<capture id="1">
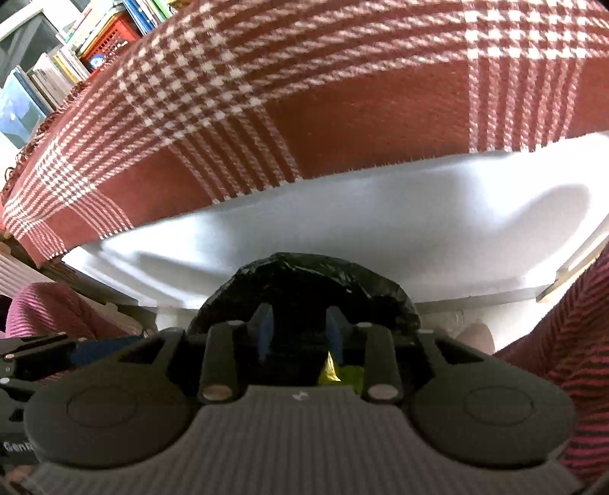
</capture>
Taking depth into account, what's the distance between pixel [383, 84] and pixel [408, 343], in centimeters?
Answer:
12.5 centimetres.
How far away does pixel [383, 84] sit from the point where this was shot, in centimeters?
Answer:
12.8 centimetres.
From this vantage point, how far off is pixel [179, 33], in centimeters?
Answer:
11.4 centimetres.
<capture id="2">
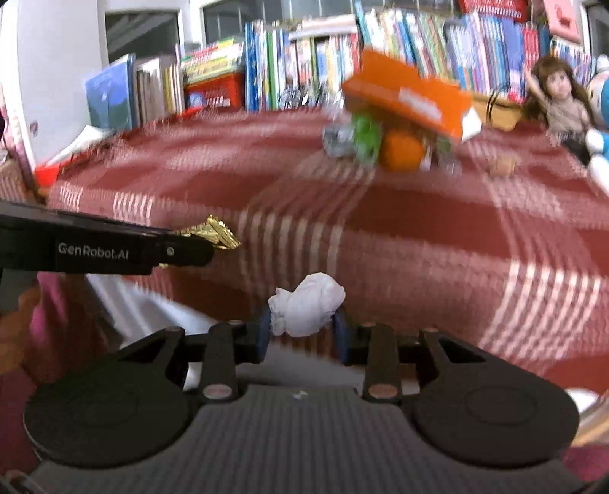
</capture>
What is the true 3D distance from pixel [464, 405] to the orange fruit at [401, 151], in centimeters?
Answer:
26.6 centimetres.
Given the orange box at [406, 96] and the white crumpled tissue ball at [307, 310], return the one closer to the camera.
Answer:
The white crumpled tissue ball.
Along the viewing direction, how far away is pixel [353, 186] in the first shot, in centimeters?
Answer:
27.7 centimetres.
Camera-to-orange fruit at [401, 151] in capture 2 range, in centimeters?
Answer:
26.8 centimetres.
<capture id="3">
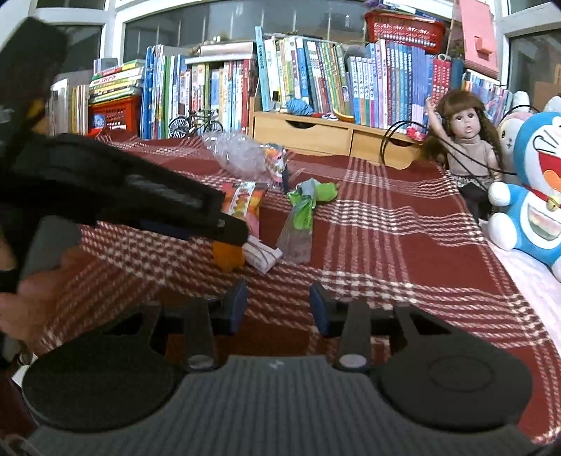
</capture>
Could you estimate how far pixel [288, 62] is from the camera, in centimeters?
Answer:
59.0 centimetres.
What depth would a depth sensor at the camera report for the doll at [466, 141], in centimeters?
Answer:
40.6 centimetres.
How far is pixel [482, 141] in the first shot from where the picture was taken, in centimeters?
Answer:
14.7 centimetres.
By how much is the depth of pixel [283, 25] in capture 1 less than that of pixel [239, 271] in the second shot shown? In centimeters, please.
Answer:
13.6 centimetres.
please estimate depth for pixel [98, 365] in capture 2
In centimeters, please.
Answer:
5.5 centimetres.
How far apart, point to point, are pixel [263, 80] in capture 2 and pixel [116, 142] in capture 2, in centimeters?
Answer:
46.2 centimetres.
